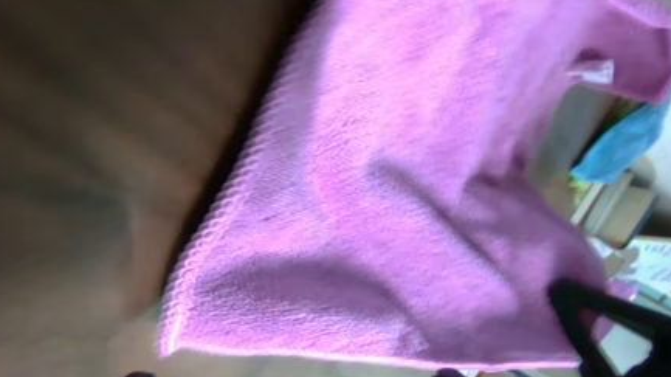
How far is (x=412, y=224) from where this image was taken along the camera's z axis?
20.2cm

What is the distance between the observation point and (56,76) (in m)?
0.079

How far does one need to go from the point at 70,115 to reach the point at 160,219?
0.122 ft

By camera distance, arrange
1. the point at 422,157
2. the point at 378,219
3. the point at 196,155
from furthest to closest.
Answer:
the point at 422,157 > the point at 378,219 > the point at 196,155

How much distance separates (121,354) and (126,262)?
0.032 metres

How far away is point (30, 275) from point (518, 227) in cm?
25.9

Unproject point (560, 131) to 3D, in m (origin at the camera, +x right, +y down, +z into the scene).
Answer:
(0.198, -0.050, 0.470)

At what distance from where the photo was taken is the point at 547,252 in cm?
29.2

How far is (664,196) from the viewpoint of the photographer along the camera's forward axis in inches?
51.13

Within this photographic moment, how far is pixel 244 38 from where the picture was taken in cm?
10.9

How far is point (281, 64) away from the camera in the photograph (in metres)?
0.123

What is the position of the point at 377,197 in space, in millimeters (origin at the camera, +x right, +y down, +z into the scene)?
(14, 4, 184)

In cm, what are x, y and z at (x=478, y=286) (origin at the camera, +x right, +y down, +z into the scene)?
(6.7, 4.7, 24.7)

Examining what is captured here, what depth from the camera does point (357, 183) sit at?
172 mm

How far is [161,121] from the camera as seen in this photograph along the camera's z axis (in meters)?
0.102

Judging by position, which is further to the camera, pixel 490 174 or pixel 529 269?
pixel 490 174

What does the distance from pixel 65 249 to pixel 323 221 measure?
0.085 m

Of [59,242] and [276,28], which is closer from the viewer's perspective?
[59,242]

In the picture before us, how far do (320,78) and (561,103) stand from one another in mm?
333

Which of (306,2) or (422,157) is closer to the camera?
(306,2)

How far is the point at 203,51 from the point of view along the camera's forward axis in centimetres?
10.2

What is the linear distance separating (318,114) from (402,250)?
0.084 meters

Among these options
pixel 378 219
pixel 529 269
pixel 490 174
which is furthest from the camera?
pixel 490 174
